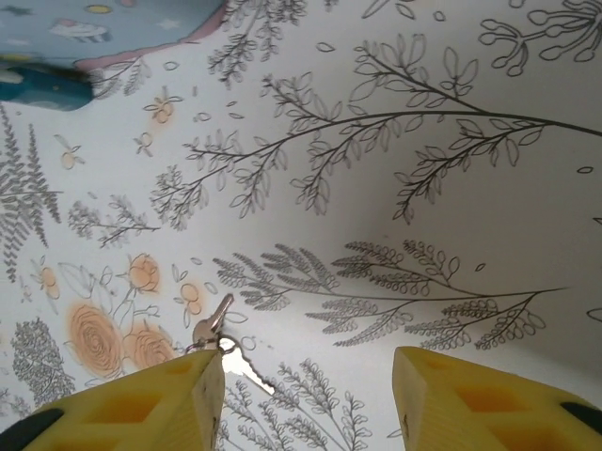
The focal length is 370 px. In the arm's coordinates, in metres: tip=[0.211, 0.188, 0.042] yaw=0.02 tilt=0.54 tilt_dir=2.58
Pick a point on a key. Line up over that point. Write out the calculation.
Key: pixel (214, 331)
Spot straight below the gripper: (350, 319)
Offset right in the picture ≈ -0.057 m
Offset up in the picture ≈ -0.014 m
Picture right, in the arm's axes = (cos(yaw), sin(yaw)) = (cos(0.02), sin(0.02)) = (1.000, 0.020)
Picture up, in the arm's axes = (-sin(yaw), cos(yaw)) = (-0.020, 1.000)
Move = offset right · picture right + offset up · picture up = -0.057 · (1.000, 0.020) + (-0.014) · (-0.020, 1.000) = (-0.057, -0.015) m
New position = tip + move = (0.211, 0.188) + (-0.057, -0.015) = (0.154, 0.173) m
Length of the move = √((-0.057)² + (-0.015)²) = 0.059 m
Lined up to begin with (within 0.02 m)? 0.059 ≥ 0.02, so no
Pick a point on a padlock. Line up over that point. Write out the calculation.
Padlock: pixel (42, 86)
Spot straight below the gripper: (350, 319)
Offset right in the picture ≈ -0.113 m
Offset up in the picture ≈ 0.082 m
Picture right, in the arm's axes = (cos(yaw), sin(yaw)) = (cos(0.02), sin(0.02)) = (1.000, 0.020)
Picture up, in the arm's axes = (-sin(yaw), cos(yaw)) = (-0.020, 1.000)
Move = offset right · picture right + offset up · picture up = -0.113 · (1.000, 0.020) + 0.082 · (-0.020, 1.000) = (-0.115, 0.080) m
New position = tip + move = (0.211, 0.188) + (-0.115, 0.080) = (0.096, 0.268) m
Length of the move = √((-0.115)² + 0.080²) = 0.140 m
Lined up to begin with (within 0.02 m)? 0.140 ≥ 0.02, so no
